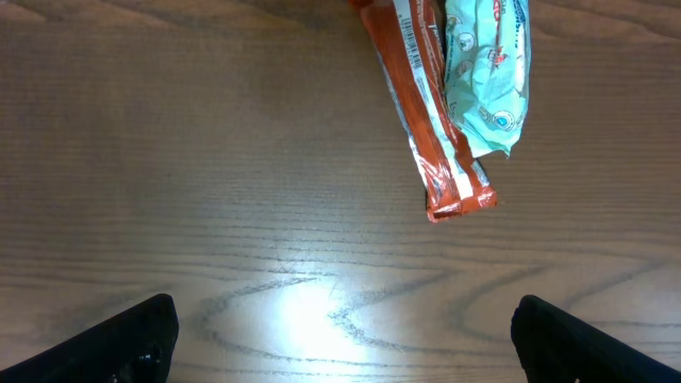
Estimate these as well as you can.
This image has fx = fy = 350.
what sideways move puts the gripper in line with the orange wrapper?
Right: 3.6 cm.
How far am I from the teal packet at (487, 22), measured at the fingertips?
19.3 cm.
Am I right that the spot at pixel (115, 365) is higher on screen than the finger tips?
No.
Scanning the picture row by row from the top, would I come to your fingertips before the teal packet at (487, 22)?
No.
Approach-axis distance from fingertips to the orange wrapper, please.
16.8 cm.
